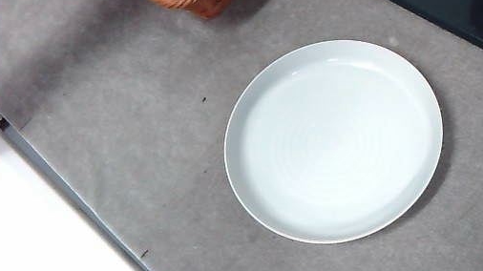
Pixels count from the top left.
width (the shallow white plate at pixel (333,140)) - 184 mm.
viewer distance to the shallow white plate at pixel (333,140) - 375 mm.
